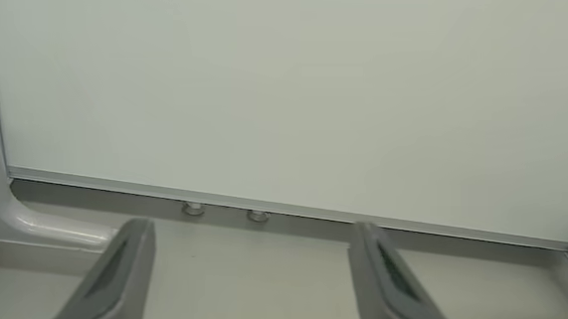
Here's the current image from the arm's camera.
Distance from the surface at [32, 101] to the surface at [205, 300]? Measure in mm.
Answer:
My estimate is 361 millimeters.
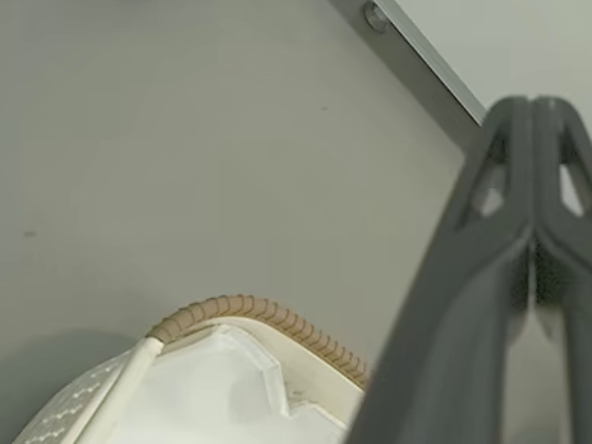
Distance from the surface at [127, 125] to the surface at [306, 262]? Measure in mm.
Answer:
My estimate is 188 millimeters.
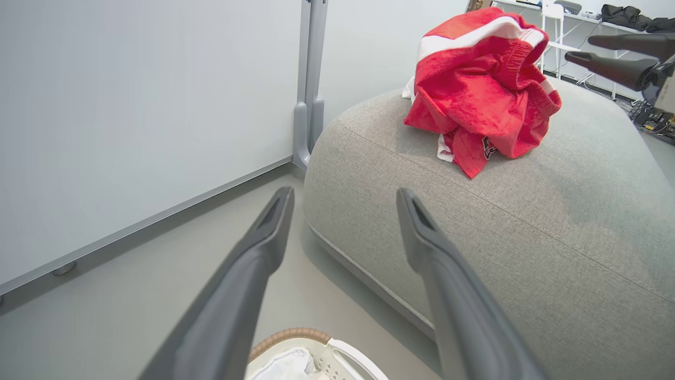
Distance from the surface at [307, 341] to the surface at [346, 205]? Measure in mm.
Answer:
My estimate is 195 millimeters.
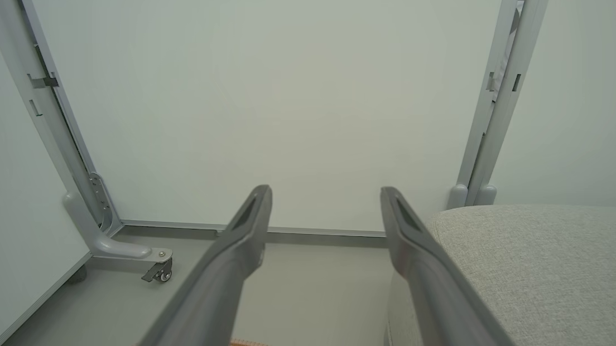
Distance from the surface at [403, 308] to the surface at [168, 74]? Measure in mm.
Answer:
My estimate is 653 millimeters.
